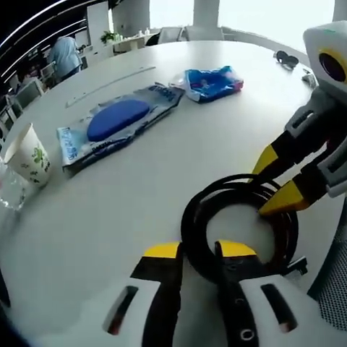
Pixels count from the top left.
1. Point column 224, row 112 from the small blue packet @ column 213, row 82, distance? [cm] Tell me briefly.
Somewhere around 10.0 centimeters.
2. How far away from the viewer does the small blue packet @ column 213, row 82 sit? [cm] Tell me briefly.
Approximately 26.9 centimeters.
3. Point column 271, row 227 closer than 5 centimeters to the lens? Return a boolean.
false
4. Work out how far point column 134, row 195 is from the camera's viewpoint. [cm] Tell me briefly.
It's 15.5 centimeters away.
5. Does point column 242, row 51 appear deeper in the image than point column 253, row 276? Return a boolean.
true
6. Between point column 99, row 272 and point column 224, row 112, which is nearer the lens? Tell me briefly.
That would be point column 99, row 272.
